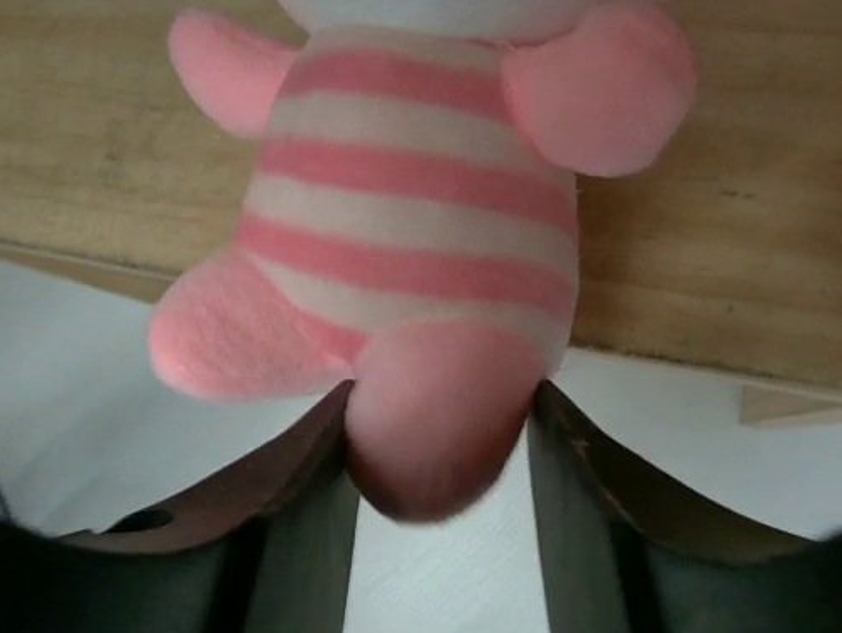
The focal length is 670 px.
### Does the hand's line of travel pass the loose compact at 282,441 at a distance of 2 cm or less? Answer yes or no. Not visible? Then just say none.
none

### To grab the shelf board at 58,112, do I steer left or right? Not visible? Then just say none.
Left

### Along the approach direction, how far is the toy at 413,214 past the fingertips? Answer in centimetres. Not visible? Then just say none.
1.3 cm

